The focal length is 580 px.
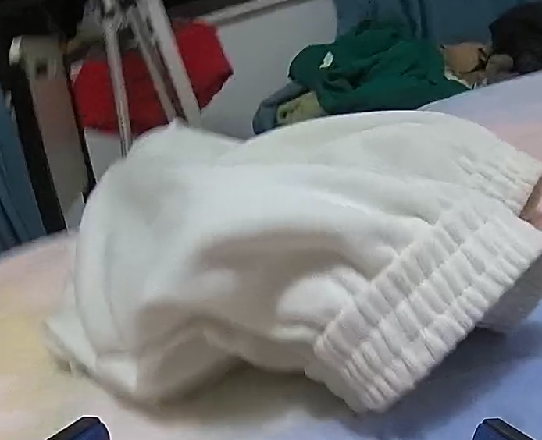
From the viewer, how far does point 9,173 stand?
70.27 inches

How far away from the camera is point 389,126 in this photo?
17.20 inches

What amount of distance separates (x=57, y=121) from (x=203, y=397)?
102.3cm

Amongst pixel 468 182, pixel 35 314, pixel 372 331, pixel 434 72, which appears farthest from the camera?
pixel 434 72

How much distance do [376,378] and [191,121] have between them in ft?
3.588

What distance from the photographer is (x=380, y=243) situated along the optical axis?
24.6 centimetres

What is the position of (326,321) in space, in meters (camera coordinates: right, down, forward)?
(0.024, 0.043, 0.246)

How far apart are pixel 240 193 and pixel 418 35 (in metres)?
1.687

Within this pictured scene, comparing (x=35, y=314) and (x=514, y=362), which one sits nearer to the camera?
(x=514, y=362)

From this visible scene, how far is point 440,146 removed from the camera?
1.372ft

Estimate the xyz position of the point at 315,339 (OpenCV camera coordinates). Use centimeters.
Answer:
(1.9, 5.2, 25.1)

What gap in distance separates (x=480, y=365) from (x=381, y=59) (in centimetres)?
131.5

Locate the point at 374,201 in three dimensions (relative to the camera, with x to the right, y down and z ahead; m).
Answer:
(0.049, -0.009, 0.277)

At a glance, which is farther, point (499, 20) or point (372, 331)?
point (499, 20)

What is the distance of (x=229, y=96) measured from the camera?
185.3 cm

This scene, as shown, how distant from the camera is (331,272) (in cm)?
25.2

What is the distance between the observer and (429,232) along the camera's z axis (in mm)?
241

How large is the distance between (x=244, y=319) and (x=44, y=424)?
0.171m

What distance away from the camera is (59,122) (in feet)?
3.969

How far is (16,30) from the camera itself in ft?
6.688

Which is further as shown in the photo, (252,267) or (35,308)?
(35,308)

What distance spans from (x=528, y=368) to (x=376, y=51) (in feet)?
4.602

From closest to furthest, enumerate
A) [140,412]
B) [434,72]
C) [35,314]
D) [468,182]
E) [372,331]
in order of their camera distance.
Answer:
[372,331] → [140,412] → [468,182] → [35,314] → [434,72]
